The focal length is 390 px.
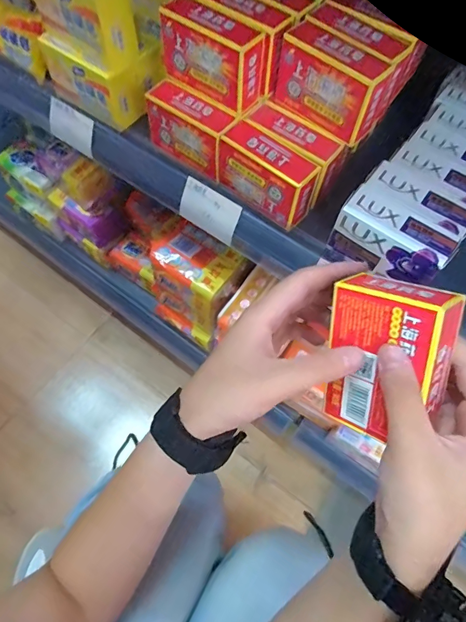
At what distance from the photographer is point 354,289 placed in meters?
0.222

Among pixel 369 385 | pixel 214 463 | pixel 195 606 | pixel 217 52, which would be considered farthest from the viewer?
pixel 195 606

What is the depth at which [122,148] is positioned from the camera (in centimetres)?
45.5

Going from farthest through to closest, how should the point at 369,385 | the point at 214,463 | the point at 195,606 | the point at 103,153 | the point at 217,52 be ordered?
the point at 103,153
the point at 195,606
the point at 217,52
the point at 214,463
the point at 369,385

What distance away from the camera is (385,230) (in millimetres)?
313

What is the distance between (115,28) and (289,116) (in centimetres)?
17.6

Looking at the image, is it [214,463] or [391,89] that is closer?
[214,463]

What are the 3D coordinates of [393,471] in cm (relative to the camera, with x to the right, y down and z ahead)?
(8.2, 8.2, 20.2)

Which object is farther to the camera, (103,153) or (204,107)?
(103,153)

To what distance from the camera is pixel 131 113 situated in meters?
0.429

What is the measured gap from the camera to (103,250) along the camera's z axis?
0.689 meters

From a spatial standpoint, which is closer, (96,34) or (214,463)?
(214,463)

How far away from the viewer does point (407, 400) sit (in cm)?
20.0

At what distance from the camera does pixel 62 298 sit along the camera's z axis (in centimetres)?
87.7

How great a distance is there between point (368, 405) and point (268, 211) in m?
0.215

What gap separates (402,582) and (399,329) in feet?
0.428

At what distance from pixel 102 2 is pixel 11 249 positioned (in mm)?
710

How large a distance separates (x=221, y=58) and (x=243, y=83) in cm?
2.6

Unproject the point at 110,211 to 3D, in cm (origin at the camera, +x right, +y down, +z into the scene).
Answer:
(-20.1, -16.4, 64.7)

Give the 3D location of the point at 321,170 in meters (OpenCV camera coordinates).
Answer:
(0.079, -0.124, 0.349)

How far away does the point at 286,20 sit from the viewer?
1.102 ft

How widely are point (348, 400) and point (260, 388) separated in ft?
0.199

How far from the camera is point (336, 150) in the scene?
0.353 metres
